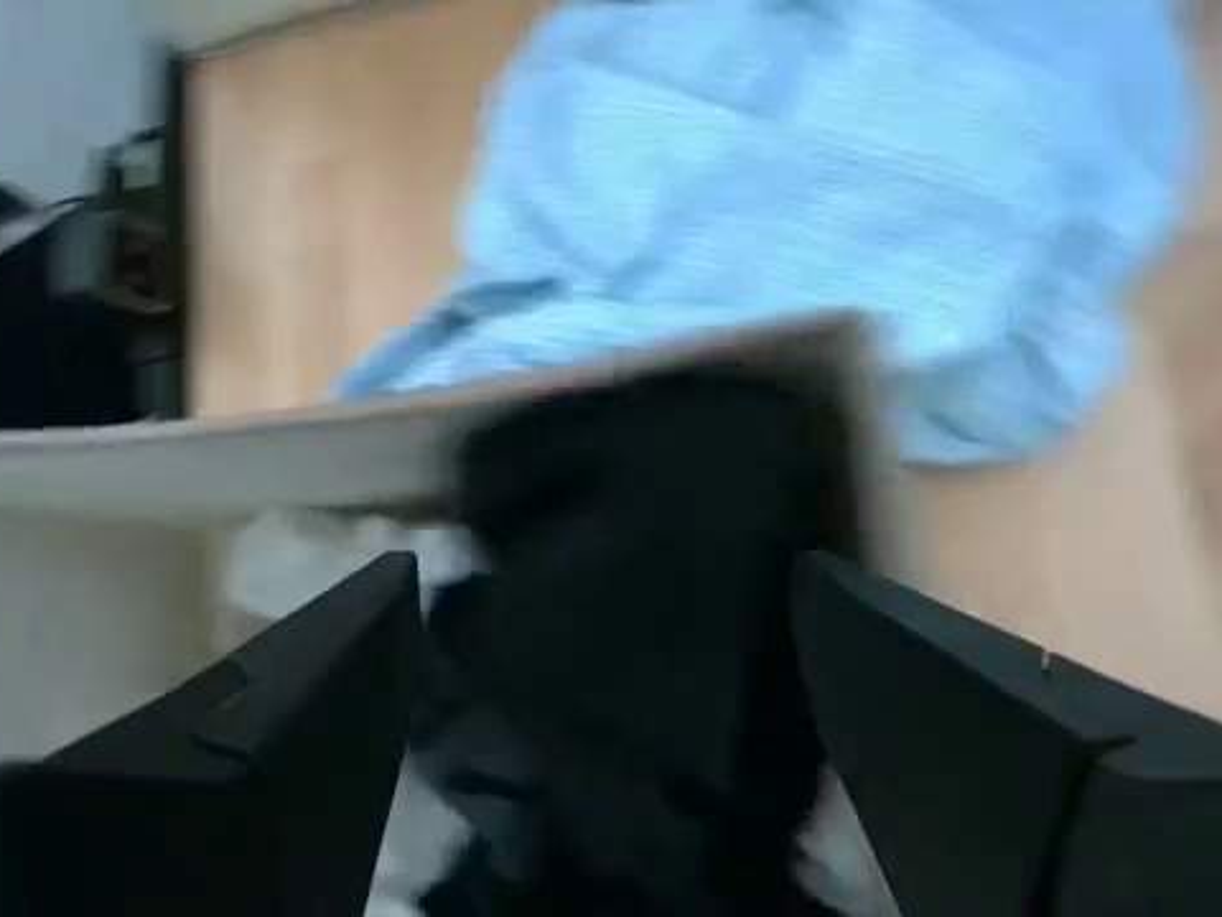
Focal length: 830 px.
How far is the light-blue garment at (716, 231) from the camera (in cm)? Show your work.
Actual size ≈ 28.6 cm
Opposite edges: (462, 231), (1169, 231)
Size in the image = 1169 - 462 = 707 px
Distance from the camera = focal length · actual size / size in the image = 830 · 28.6 / 707 = 33.6 cm
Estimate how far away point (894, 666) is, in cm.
8.1
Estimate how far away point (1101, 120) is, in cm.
31.8
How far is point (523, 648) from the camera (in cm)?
20.6
